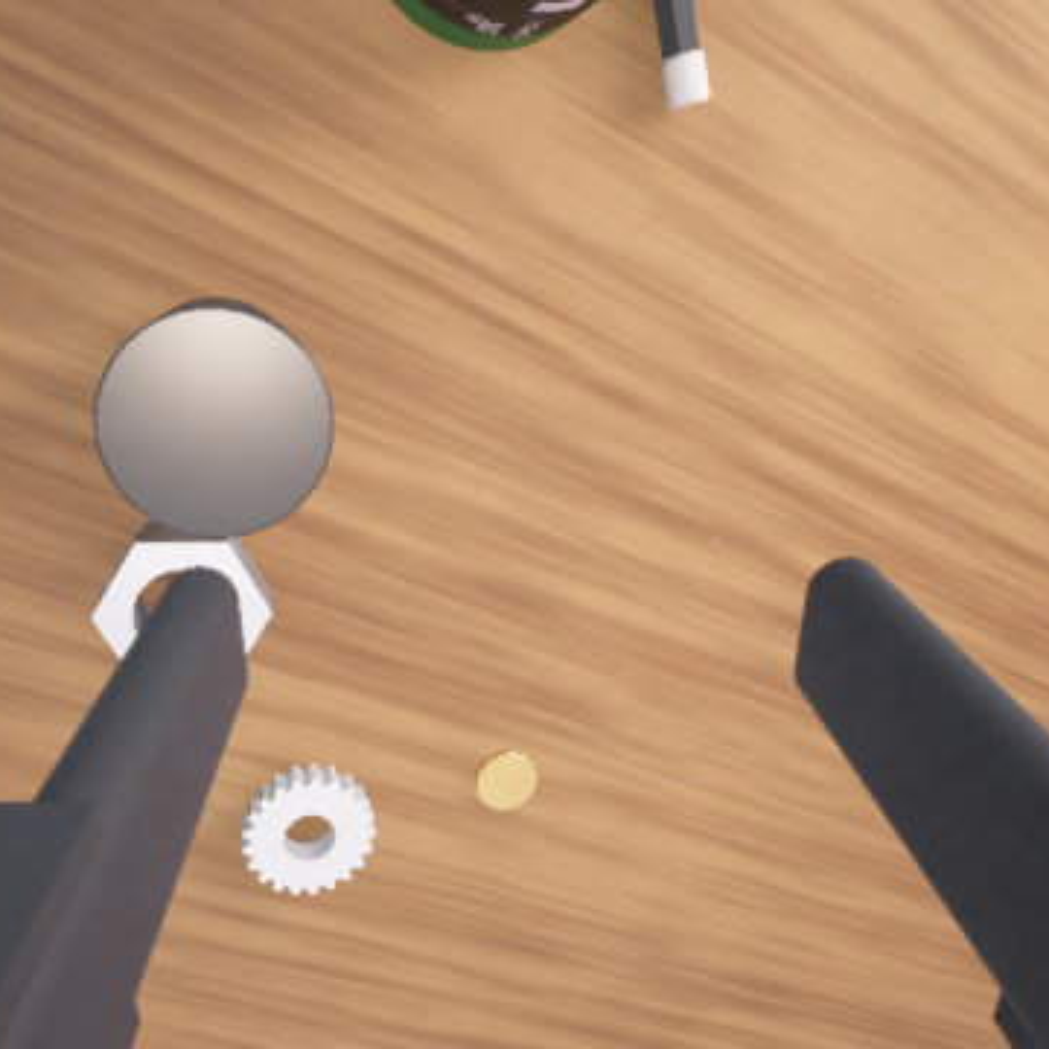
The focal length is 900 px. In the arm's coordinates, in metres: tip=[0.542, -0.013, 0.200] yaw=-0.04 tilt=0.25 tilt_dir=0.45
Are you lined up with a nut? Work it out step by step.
Nut: at (173, 555)
Spot straight below the gripper: (369, 446)
Offset right in the image ≈ -0.053 m
Offset up in the image ≈ -0.021 m
Image right, in the arm's axes = (cos(yaw), sin(yaw)) = (cos(-0.04), sin(-0.04)) = (0.999, -0.040)
Image up, in the arm's axes = (-sin(yaw), cos(yaw)) = (0.040, 0.999)
Move = offset right × image right + offset up × image up = -0.053 × (0.999, -0.040) + (-0.021) × (0.040, 0.999) = (-0.054, -0.019) m
New position = tip + move = (0.542, -0.013) + (-0.054, -0.019) = (0.488, -0.032) m
Distance to move = √((-0.054)² + (-0.019)²) = 0.057 m
Lined up (within 0.02 m)? 0.057 ≥ 0.02, so no
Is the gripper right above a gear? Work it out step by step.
Gear: at (292, 805)
Spot straight below the gripper: (369, 446)
Offset right in the image ≈ -0.028 m
Offset up in the image ≈ -0.103 m
Image right, in the arm's axes = (cos(yaw), sin(yaw)) = (cos(-0.04), sin(-0.04)) = (0.999, -0.040)
Image up, in the arm's axes = (-sin(yaw), cos(yaw)) = (0.040, 0.999)
Move = offset right × image right + offset up × image up = -0.028 × (0.999, -0.040) + (-0.103) × (0.040, 0.999) = (-0.032, -0.102) m
New position = tip + move = (0.542, -0.013) + (-0.032, -0.102) = (0.510, -0.115) m
Distance to move = √((-0.032)² + (-0.102)²) = 0.107 m
Lined up (within 0.02 m)? 0.107 ≥ 0.02, so no
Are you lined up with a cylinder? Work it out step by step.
Cylinder: at (214, 421)
Spot straight below the gripper: (369, 446)
Offset right in the image ≈ -0.040 m
Offset up in the image ≈ 0.019 m
Image right, in the arm's axes = (cos(yaw), sin(yaw)) = (cos(-0.04), sin(-0.04)) = (0.999, -0.040)
Image up, in the arm's axes = (-sin(yaw), cos(yaw)) = (0.040, 0.999)
Move = offset right × image right + offset up × image up = -0.040 × (0.999, -0.040) + 0.019 × (0.040, 0.999) = (-0.039, 0.021) m
New position = tip + move = (0.542, -0.013) + (-0.039, 0.021) = (0.503, 0.008) m
Distance to move = √((-0.039)² + 0.021²) = 0.044 m
Lined up (within 0.02 m)? 0.044 ≥ 0.02, so no
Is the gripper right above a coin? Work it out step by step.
Coin: at (505, 779)
Spot straight below the gripper: (369, 446)
Offset right in the image ≈ 0.038 m
Offset up in the image ≈ -0.109 m
Image right, in the arm's axes = (cos(yaw), sin(yaw)) = (cos(-0.04), sin(-0.04)) = (0.999, -0.040)
Image up, in the arm's axes = (-sin(yaw), cos(yaw)) = (0.040, 0.999)
Move = offset right × image right + offset up × image up = 0.038 × (0.999, -0.040) + (-0.109) × (0.040, 0.999) = (0.034, -0.110) m
New position = tip + move = (0.542, -0.013) + (0.034, -0.110) = (0.576, -0.123) m
Distance to move = √(0.034² + (-0.110)²) = 0.115 m
Lined up (within 0.02 m)? 0.115 ≥ 0.02, so no
